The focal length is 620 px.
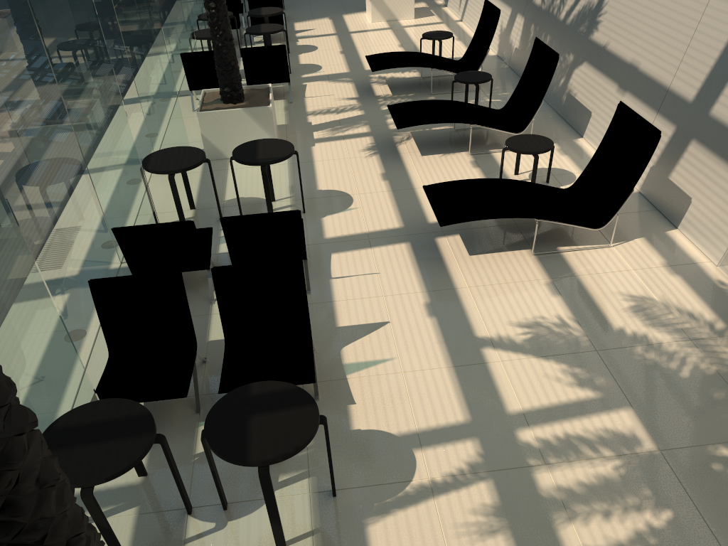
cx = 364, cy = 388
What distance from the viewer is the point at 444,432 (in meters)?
4.57

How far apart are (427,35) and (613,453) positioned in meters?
9.61

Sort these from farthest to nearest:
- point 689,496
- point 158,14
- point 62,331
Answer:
1. point 158,14
2. point 689,496
3. point 62,331

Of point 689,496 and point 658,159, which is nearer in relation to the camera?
point 689,496

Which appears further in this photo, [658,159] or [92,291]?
[658,159]

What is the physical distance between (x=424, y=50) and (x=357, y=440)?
1056cm

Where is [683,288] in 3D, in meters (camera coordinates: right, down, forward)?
(2.98, -0.93, 5.79)

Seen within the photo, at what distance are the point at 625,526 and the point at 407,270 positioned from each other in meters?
3.35

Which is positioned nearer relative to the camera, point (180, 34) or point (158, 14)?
point (158, 14)

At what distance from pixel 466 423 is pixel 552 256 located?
2.61m

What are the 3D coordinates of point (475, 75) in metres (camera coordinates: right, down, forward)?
(1.66, -4.68, 9.26)

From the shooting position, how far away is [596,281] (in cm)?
595

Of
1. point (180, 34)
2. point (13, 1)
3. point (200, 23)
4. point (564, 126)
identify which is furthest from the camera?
point (200, 23)

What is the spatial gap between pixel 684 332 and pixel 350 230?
11.7 feet

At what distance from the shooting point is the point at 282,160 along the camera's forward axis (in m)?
6.61

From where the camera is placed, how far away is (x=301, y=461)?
174 inches

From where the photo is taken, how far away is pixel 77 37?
5.21 meters

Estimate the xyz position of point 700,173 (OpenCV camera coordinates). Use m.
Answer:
(3.43, -2.19, 6.32)

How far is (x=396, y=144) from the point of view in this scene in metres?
8.73

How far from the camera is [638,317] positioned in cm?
550

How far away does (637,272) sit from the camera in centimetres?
603

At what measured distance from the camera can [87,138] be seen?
575cm

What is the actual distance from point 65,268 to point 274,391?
8.31 ft
